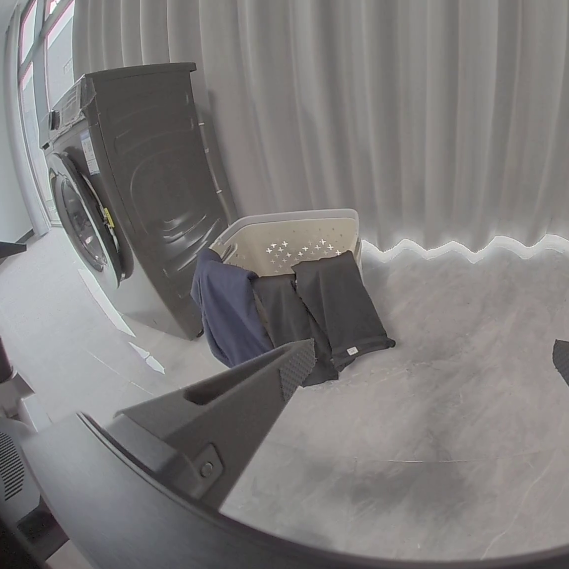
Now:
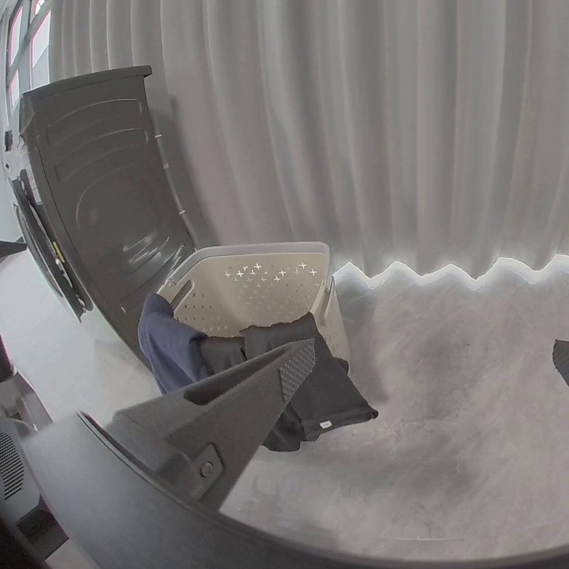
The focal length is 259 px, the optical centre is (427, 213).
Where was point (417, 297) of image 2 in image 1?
[423, 267]
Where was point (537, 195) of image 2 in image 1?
[527, 180]
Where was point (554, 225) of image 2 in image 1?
[542, 206]
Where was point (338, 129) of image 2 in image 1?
[360, 123]
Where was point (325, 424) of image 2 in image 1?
[352, 351]
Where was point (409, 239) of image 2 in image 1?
[417, 218]
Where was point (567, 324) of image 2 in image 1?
[555, 290]
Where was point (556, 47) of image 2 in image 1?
[540, 55]
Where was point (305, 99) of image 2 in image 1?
[332, 97]
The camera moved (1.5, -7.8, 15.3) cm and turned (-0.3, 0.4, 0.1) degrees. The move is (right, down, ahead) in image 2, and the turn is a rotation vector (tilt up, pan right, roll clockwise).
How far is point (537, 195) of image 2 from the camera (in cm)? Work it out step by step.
In image 1: (527, 180)
Lens distortion: too large to triangulate
Estimated depth ≈ 83.1 cm
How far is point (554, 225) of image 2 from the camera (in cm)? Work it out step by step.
In image 1: (542, 206)
Lens distortion: too large to triangulate
Estimated depth ≈ 84.0 cm
